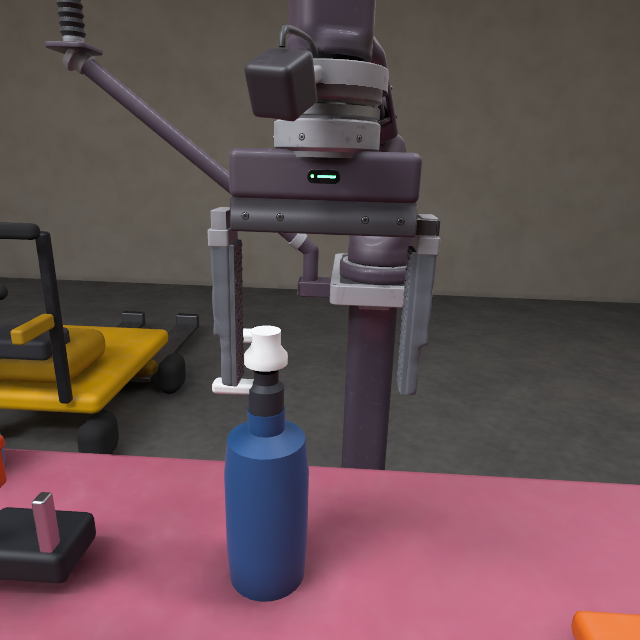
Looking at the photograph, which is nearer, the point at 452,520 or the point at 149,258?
the point at 452,520

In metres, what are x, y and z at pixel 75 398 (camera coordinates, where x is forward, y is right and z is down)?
(1.863, -0.897, 0.288)

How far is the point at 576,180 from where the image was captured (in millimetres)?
4145

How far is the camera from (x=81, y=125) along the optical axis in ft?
13.91

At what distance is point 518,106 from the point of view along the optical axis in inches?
157.51

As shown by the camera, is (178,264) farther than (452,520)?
Yes

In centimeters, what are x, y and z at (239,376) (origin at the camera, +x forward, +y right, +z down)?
(35.5, -5.6, 4.0)

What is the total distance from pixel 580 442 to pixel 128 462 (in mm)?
2093

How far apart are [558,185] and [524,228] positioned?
421 millimetres

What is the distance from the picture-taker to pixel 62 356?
177.8 cm

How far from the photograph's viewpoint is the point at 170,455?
2035 mm

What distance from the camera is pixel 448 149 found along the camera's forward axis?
13.547 feet

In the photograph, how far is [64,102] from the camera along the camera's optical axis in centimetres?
419.0

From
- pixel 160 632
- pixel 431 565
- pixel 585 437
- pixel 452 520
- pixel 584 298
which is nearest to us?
pixel 160 632

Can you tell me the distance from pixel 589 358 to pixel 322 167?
10.942 ft

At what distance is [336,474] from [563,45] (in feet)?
14.17

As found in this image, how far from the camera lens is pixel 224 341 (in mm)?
338

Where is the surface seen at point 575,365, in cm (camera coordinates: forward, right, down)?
(304.2, 153.1, 27.3)

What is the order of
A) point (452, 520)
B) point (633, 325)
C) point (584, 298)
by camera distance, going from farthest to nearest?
point (584, 298) > point (633, 325) > point (452, 520)

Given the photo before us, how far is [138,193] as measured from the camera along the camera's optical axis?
438.6 cm

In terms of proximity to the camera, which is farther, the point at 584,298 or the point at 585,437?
the point at 584,298

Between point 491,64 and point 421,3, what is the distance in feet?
2.30

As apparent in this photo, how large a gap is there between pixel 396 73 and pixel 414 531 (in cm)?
406.6
